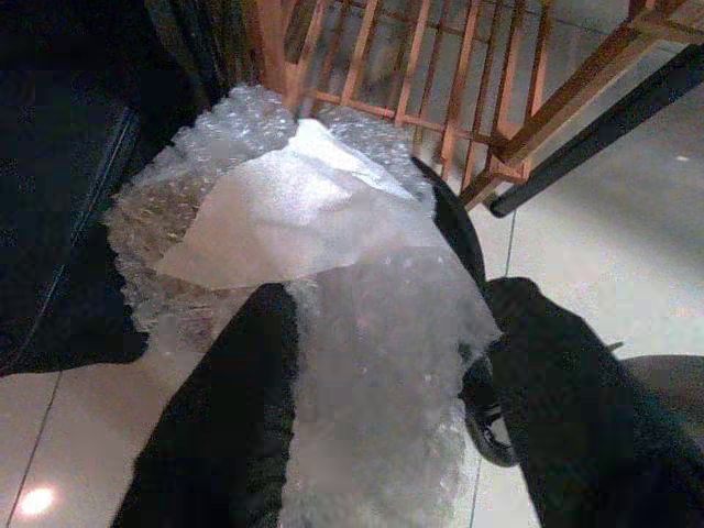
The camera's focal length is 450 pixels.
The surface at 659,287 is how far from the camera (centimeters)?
62.6 centimetres
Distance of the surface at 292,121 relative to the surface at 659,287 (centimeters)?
67.2 centimetres
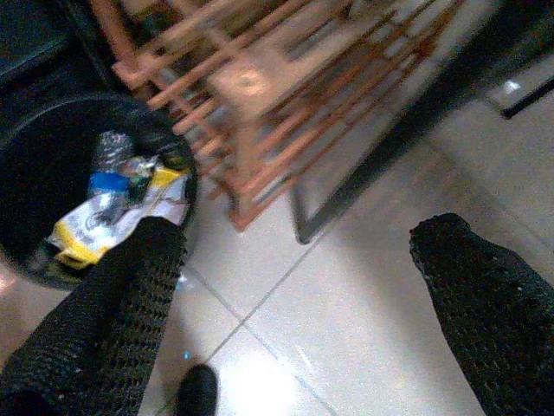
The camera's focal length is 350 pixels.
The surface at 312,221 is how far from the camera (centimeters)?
56.7 centimetres
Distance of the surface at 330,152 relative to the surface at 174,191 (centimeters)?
33.0 centimetres
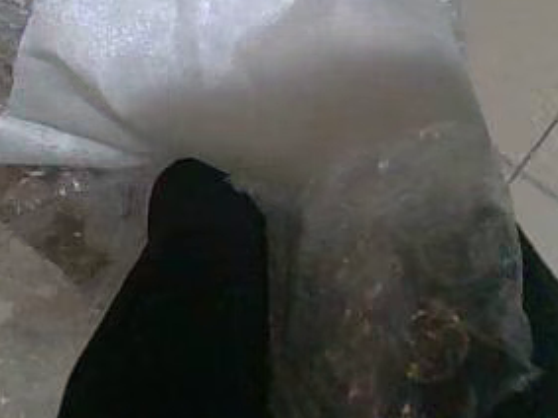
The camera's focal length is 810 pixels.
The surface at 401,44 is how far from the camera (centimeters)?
8.2 centimetres
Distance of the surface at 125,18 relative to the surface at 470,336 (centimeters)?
5.2 centimetres
